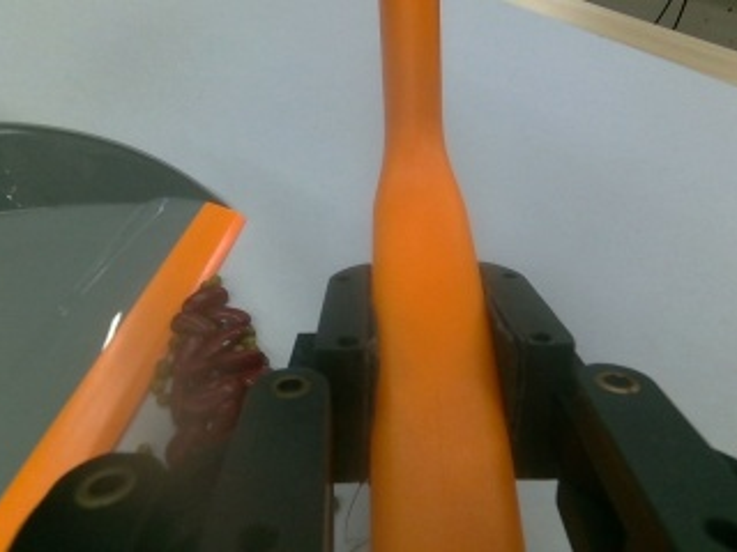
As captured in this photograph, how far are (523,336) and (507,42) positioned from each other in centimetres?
28.7

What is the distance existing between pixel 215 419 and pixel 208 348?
0.03 meters

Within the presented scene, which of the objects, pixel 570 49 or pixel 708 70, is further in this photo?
pixel 708 70

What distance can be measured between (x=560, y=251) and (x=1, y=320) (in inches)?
8.03

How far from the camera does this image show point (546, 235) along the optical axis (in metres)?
0.20

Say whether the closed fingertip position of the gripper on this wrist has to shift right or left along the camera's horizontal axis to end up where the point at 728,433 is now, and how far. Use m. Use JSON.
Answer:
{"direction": "right", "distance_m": 0.100}

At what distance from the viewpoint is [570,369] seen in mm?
74

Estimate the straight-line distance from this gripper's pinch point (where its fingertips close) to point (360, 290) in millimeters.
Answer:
20

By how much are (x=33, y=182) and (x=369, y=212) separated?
0.14 metres

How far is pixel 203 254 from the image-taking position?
19.1 cm

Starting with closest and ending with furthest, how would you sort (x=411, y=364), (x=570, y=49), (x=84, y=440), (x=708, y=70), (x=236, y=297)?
1. (x=411, y=364)
2. (x=84, y=440)
3. (x=236, y=297)
4. (x=570, y=49)
5. (x=708, y=70)

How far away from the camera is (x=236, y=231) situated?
0.655 feet

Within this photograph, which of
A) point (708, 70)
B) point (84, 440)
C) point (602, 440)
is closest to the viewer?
point (602, 440)

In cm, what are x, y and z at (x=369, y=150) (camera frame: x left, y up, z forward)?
(-0.1, 5.9, 23.5)

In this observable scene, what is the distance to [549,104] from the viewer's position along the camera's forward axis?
0.871 ft

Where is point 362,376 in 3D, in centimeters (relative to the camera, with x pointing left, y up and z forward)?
(0.1, -1.5, 7.7)

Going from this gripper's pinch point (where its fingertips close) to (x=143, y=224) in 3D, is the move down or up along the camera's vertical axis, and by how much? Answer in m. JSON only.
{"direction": "up", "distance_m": 0.027}

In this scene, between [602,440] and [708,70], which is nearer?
[602,440]

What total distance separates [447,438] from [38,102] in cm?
27.8

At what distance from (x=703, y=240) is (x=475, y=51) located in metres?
0.17

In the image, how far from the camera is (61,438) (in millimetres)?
144

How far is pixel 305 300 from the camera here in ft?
0.58

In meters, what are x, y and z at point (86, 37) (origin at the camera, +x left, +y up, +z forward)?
(0.168, 0.142, 0.299)

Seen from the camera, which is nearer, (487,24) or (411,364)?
(411,364)

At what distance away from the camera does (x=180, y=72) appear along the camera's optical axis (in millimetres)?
277

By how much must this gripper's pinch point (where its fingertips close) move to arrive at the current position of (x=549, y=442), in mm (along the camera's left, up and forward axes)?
(-17, -19, -36)

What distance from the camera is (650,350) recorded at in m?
0.17
